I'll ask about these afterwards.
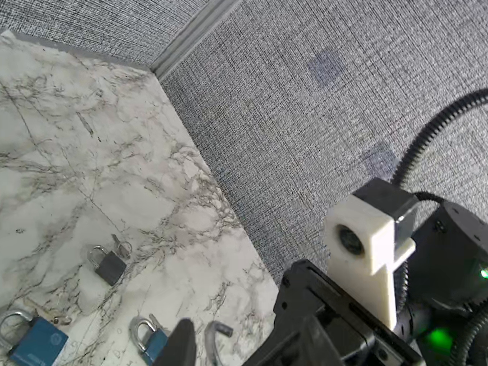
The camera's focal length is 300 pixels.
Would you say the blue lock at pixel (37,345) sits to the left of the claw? yes
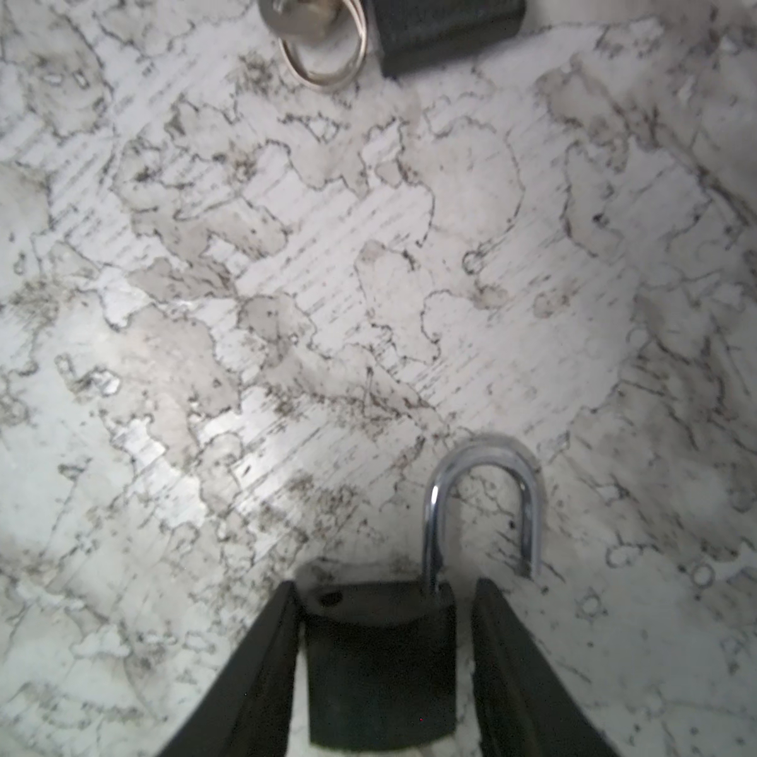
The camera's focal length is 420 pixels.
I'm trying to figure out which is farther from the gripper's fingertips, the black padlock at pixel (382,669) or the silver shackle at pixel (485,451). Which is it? the silver shackle
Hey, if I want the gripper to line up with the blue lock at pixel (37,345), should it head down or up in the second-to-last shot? down
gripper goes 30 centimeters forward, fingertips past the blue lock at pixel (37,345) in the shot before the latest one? yes
